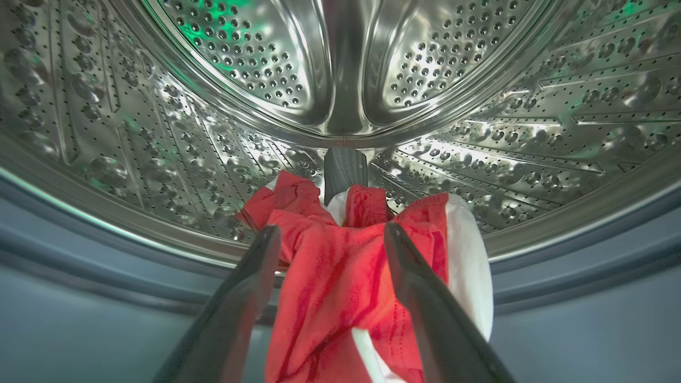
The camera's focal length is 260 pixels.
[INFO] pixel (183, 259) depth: 15 cm
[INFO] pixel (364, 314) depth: 13 cm
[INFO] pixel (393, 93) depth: 36 cm
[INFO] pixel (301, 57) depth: 33 cm
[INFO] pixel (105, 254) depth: 13 cm
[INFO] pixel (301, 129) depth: 38 cm
